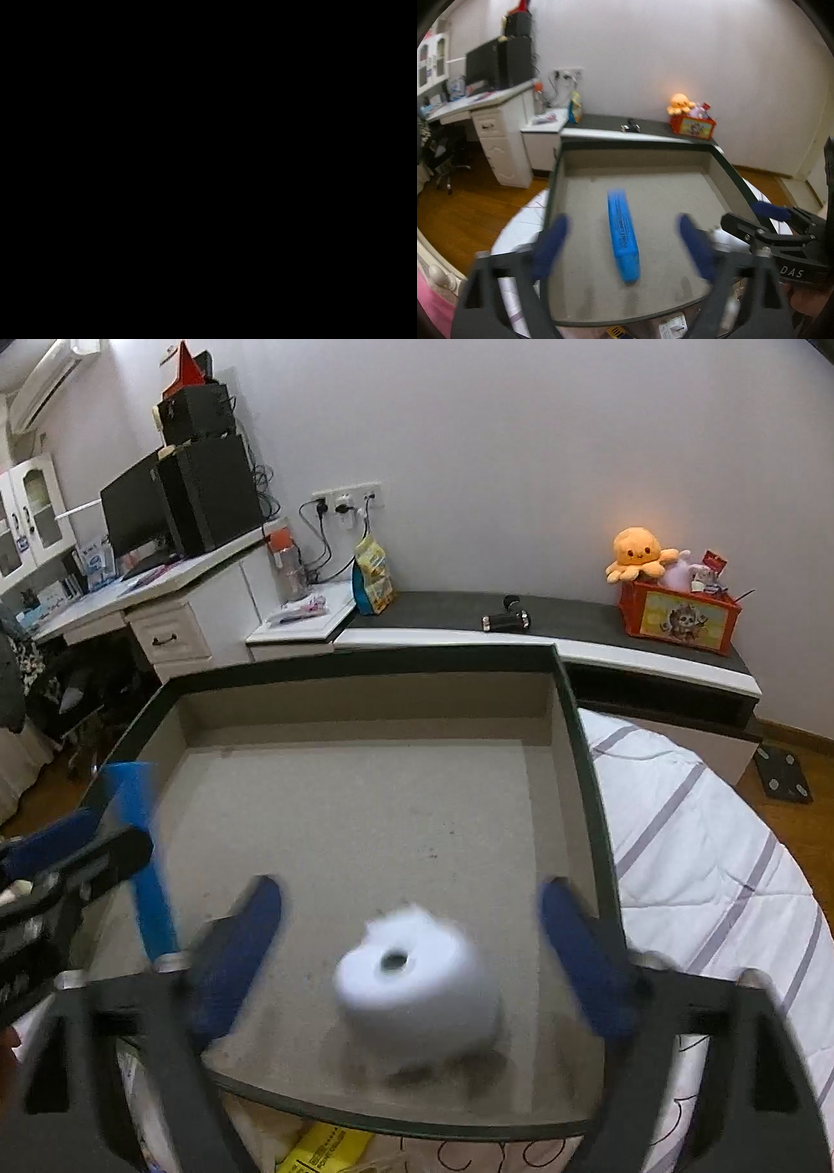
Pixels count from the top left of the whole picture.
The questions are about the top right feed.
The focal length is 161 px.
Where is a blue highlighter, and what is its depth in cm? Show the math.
Pixel: (623, 236)
Opposite edges: (611, 239), (635, 234)
Size in pixels = √((635 - 611)² + (239 - 234)²) = 25 px
True size ≈ 2.5 cm
Depth = focal length · true size / size in pixels = 161 · 2.5 / 25 = 16.1 cm
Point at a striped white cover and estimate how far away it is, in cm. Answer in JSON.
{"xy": [521, 227], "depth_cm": 17.5}
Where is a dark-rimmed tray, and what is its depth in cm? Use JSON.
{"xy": [638, 146], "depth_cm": 25.8}
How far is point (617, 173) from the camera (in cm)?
26.5
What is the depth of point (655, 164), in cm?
27.4
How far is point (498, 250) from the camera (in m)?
0.141
